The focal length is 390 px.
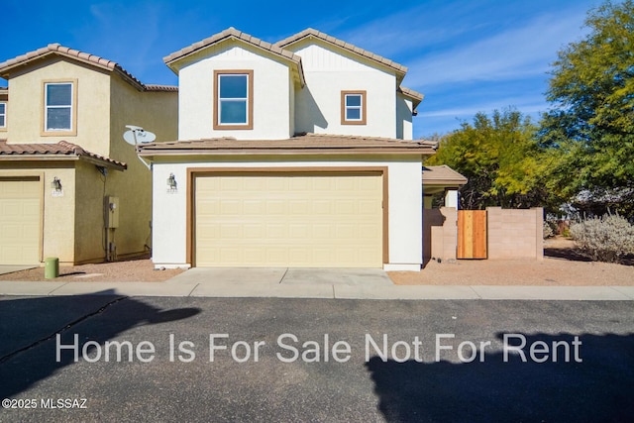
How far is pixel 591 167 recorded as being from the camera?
12.0 meters

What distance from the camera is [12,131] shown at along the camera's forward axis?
1334 cm

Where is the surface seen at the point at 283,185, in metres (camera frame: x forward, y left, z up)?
(10.70, 0.92, 0.71)

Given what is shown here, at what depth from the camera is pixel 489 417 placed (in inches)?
133

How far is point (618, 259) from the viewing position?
11609 mm

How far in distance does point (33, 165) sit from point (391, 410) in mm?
12579

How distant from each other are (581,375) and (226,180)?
8.89m

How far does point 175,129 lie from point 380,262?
1209cm

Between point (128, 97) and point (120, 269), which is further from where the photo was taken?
point (128, 97)

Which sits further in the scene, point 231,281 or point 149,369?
point 231,281

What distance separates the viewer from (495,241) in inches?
506

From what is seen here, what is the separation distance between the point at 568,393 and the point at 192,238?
9.05m

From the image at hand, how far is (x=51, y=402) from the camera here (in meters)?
3.59

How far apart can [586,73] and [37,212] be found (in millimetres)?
17485

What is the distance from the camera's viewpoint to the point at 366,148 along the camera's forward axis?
10281 millimetres

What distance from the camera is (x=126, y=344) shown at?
509 centimetres

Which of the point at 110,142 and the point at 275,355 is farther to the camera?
the point at 110,142

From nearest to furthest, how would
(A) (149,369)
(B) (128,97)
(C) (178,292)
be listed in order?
(A) (149,369) < (C) (178,292) < (B) (128,97)

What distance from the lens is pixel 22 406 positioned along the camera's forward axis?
3.52 m

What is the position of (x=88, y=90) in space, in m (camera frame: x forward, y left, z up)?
(13.35, 7.87, 4.16)

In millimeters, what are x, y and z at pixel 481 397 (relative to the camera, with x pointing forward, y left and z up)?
(3734, -1590, -1795)

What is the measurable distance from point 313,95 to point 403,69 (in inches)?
133

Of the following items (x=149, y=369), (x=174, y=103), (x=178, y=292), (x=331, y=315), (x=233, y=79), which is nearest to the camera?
(x=149, y=369)
